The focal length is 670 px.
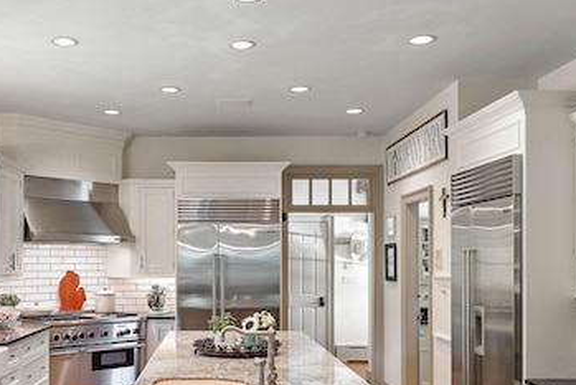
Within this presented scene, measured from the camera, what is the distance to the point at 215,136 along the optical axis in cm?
759

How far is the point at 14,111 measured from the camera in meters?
6.28

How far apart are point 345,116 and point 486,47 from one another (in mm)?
2200

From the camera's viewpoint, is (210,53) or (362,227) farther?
(362,227)

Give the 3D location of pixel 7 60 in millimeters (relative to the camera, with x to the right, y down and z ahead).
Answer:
(-1965, -930, 4623)

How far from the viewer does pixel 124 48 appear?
449cm

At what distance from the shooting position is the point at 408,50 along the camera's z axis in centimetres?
477

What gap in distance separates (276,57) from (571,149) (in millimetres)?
1976

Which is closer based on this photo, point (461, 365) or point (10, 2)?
point (10, 2)

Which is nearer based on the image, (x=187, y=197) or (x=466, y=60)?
(x=466, y=60)

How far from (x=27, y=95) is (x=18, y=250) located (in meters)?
1.44

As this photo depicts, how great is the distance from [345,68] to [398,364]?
3.27 m

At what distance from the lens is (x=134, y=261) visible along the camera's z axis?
7227mm

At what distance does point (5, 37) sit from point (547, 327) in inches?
151

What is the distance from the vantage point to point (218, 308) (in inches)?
271

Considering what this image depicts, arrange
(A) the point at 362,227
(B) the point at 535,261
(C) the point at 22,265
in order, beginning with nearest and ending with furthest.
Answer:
1. (B) the point at 535,261
2. (C) the point at 22,265
3. (A) the point at 362,227

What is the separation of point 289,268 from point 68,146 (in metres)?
3.42

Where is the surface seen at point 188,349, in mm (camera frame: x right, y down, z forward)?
(-631, 1001, 4203)

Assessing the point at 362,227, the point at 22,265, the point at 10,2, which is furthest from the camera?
the point at 362,227

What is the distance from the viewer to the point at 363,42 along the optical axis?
15.0ft

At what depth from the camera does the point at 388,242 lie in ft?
24.3

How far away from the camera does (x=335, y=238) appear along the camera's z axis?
923 centimetres

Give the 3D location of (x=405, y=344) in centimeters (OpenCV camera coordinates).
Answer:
(116, 152, 681)
